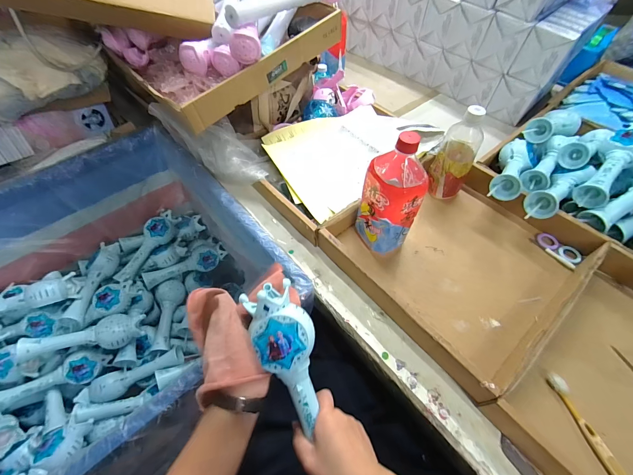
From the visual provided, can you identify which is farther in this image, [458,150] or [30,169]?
[30,169]

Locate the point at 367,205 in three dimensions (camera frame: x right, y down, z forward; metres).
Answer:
(0.086, -0.055, 0.495)

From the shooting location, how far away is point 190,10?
0.54 meters

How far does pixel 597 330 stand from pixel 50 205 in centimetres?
110.3

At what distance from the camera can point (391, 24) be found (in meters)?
0.87

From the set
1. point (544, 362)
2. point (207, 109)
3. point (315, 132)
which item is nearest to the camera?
point (544, 362)

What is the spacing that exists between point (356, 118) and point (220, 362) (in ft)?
1.94

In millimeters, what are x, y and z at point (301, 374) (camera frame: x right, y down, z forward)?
(-18, 164, 352)

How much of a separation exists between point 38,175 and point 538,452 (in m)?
1.00

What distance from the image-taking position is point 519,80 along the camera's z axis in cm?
70.8

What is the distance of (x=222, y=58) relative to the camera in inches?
20.73

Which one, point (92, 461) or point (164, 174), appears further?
point (164, 174)

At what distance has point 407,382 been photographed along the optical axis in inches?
16.67

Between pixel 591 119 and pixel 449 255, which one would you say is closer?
pixel 449 255

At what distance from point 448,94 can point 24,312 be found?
4.128ft

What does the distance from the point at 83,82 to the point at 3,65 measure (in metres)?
0.12

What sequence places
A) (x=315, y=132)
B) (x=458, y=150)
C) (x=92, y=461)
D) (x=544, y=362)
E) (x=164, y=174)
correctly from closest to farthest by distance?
(x=92, y=461) < (x=544, y=362) < (x=458, y=150) < (x=315, y=132) < (x=164, y=174)

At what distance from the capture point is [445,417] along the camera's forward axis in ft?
1.31

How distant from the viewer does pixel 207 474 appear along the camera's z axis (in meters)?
0.30

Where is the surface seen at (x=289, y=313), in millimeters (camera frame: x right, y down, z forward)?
(-32, 89, 347)

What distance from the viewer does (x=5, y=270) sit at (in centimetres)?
68.9

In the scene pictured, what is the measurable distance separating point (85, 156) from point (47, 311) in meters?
0.37

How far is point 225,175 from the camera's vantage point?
0.60 m
